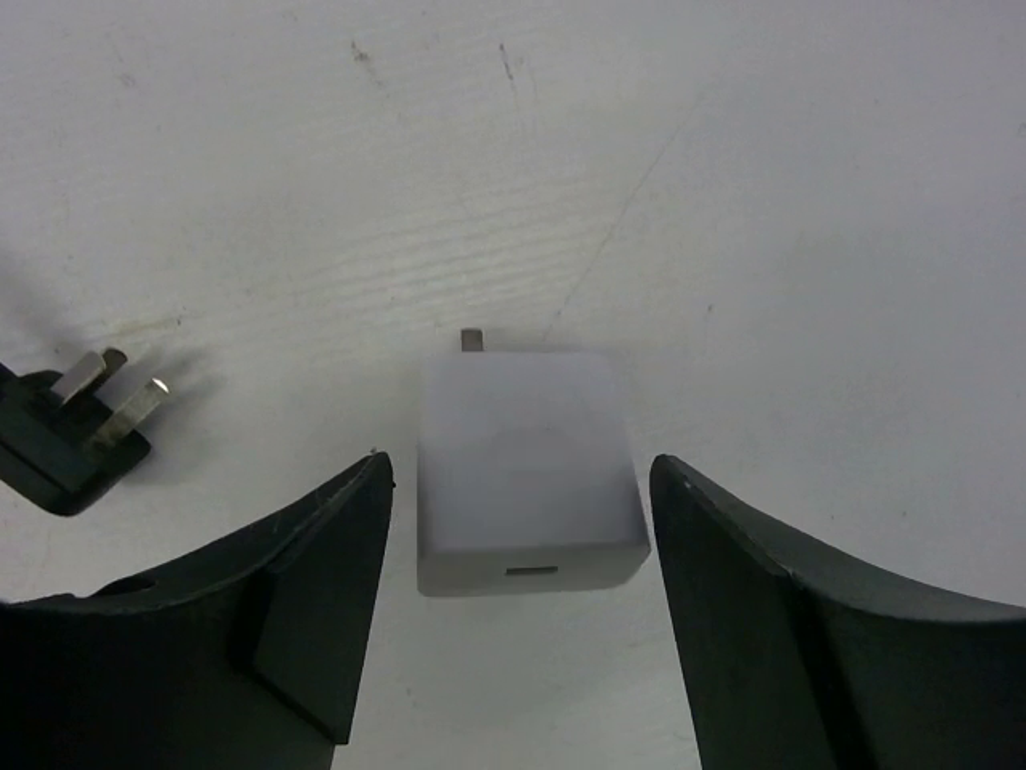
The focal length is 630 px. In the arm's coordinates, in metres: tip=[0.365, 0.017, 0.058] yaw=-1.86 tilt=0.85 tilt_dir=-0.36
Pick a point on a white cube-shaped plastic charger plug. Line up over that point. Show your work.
White cube-shaped plastic charger plug: pixel (510, 533)
Spot straight below the gripper: (509, 447)
Error right in the picture ~ -0.002 m
Error up in the picture ~ -0.013 m
Picture right, in the arm's axes = (cos(yaw), sin(yaw)) = (cos(-1.86), sin(-1.86)) = (-0.285, -0.958)
Picture up, in the arm's axes = (-sin(yaw), cos(yaw)) = (0.958, -0.285)
Move = error right * picture right + error up * picture up = -0.002 * (-0.285, -0.958) + (-0.013) * (0.958, -0.285) = (-0.012, 0.006) m
New position = tip + move = (0.365, 0.017) + (-0.012, 0.006) = (0.353, 0.023) m
Distance to move = sqrt((-0.012)**2 + 0.006**2) = 0.013 m
Lined up before the move (within 0.02 m)? 0.013 < 0.02, so yes
